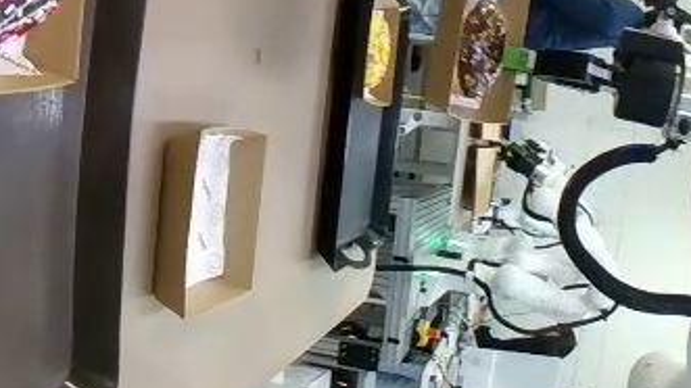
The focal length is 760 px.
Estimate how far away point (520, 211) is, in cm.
301.7
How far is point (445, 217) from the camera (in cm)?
297.0
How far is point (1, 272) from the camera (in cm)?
38.1
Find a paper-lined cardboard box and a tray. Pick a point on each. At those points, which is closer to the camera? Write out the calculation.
Paper-lined cardboard box: at (226, 245), depth ≈ 66.8 cm
Tray: at (362, 130), depth ≈ 102.0 cm
Comparison: 66.8 < 102.0
Closer to the camera: paper-lined cardboard box
